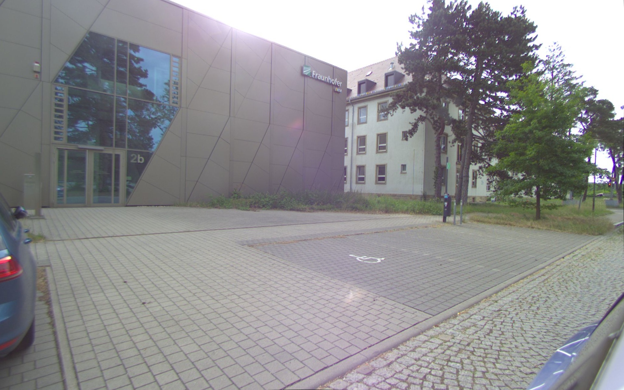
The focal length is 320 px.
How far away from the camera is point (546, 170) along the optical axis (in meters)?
16.1

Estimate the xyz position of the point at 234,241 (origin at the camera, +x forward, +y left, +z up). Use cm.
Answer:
(818, 187, -122)

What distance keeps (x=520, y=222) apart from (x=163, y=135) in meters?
17.9

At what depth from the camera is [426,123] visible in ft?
106

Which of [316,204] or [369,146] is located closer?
[316,204]

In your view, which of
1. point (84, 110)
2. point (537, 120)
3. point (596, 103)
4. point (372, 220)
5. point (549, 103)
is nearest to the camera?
point (372, 220)

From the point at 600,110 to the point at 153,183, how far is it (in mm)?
60824

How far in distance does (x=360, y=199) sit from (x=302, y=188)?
4.10 m

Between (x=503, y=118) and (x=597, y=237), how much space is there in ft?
69.6

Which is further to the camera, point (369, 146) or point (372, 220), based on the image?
point (369, 146)

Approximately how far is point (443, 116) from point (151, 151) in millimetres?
23194

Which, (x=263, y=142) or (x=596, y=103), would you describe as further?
(x=596, y=103)

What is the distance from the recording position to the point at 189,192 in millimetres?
16947

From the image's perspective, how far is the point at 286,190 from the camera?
817 inches

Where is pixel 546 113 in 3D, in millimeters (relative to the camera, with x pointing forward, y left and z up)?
(16179, -11958, 3748)

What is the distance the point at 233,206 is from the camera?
16.6 metres

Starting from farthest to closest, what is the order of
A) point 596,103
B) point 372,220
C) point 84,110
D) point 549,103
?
point 596,103 > point 84,110 > point 549,103 > point 372,220

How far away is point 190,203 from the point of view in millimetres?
16566

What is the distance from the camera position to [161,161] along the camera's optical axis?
52.3ft

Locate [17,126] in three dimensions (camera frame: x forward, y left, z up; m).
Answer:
(12.44, 11.19, 2.39)

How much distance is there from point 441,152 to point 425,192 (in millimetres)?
5041

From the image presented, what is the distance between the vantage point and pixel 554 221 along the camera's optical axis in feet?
48.1

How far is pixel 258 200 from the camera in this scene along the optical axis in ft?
57.9
